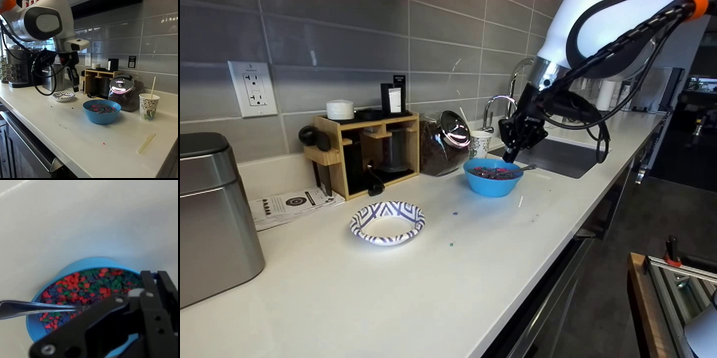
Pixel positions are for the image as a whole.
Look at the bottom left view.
> For this image, is the metal spoon seen at (33, 308) less than 10 cm away from the camera?
No
> Which one is more in the foreground, the spot at (122, 203) or the spot at (24, 285)?
The spot at (122, 203)
> distance from camera to the spot at (124, 183)? A rough figure will do.
25 cm
